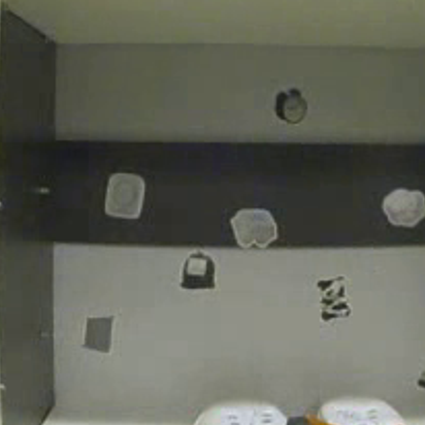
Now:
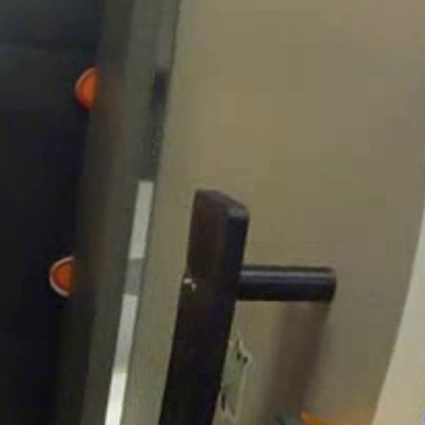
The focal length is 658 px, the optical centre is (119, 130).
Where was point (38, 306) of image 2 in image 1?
hidden
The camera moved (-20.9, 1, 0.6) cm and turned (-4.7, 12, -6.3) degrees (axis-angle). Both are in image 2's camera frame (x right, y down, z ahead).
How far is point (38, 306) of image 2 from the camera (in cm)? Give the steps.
In image 1: hidden, so can't triangulate
Depth ≈ 73.2 cm
